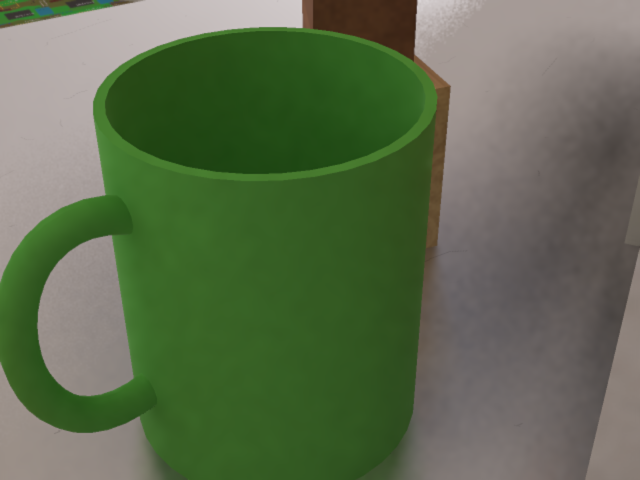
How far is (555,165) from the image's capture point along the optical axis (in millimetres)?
420

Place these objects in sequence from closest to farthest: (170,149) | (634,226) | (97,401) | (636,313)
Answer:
(636,313), (97,401), (170,149), (634,226)

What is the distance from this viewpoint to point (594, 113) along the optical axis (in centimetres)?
46.1

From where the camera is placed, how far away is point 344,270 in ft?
0.74

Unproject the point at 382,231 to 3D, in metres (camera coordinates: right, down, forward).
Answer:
(0.015, -0.002, 0.228)

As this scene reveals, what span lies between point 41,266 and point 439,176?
173mm

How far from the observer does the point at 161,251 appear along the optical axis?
22.7cm

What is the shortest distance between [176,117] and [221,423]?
0.09 metres

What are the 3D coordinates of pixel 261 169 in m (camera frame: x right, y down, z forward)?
(-0.019, -0.023, 0.303)

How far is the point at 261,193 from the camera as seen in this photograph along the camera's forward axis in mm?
209

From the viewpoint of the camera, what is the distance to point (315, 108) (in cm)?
28.8

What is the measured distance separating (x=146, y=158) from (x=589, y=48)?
37.4 centimetres

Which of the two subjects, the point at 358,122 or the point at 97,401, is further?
the point at 358,122

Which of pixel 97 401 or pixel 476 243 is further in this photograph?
pixel 476 243

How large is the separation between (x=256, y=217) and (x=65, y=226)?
46 millimetres

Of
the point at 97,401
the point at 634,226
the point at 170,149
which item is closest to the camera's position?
the point at 97,401

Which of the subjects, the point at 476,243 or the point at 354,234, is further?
the point at 476,243

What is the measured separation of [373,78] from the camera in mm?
271

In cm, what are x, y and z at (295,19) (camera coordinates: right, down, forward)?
(-1.5, -13.1, 56.1)

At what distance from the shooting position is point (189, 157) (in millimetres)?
290

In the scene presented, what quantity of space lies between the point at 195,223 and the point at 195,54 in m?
0.08

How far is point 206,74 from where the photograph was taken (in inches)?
10.97

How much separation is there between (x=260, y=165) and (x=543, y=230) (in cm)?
13.4
